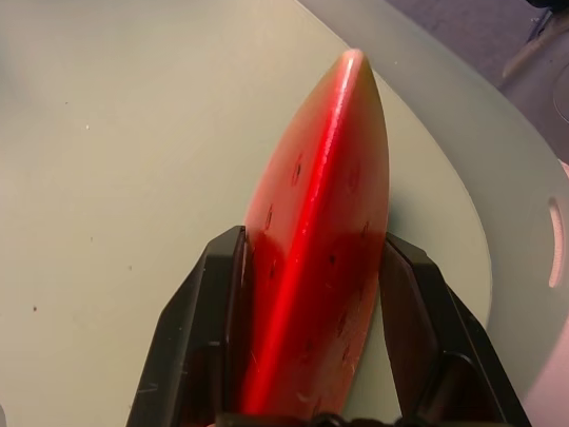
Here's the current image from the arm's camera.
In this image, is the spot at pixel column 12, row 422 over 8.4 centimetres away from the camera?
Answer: Yes.
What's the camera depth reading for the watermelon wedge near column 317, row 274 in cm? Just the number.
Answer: 8.9
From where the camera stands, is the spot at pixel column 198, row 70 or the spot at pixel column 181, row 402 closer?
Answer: spot at pixel column 181, row 402
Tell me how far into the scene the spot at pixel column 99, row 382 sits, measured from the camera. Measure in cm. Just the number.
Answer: 14.1
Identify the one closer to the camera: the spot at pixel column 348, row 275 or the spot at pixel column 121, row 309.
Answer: spot at pixel column 348, row 275
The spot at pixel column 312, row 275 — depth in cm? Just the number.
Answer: 8.7
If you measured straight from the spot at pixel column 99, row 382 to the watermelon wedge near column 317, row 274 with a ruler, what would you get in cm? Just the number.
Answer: 10.0
